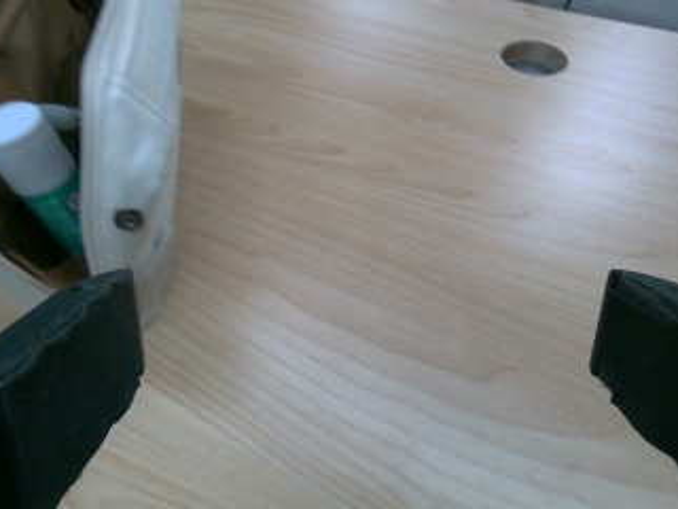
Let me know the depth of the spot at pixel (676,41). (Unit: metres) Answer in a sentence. In camera coordinates, the spot at pixel (676,41) has a depth of 0.367 m.
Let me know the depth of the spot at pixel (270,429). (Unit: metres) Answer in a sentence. In camera coordinates, the spot at pixel (270,429) has a depth of 0.192 m.
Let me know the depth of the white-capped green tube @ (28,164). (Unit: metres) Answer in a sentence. In camera coordinates, the white-capped green tube @ (28,164) has a depth of 0.165 m.
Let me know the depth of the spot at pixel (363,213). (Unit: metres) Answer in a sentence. In camera coordinates, the spot at pixel (363,213) has a depth of 0.264 m.
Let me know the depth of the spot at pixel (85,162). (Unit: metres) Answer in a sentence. In camera coordinates, the spot at pixel (85,162) has a depth of 0.151 m.
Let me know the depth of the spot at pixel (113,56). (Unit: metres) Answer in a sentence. In camera coordinates, the spot at pixel (113,56) has a depth of 0.161 m.
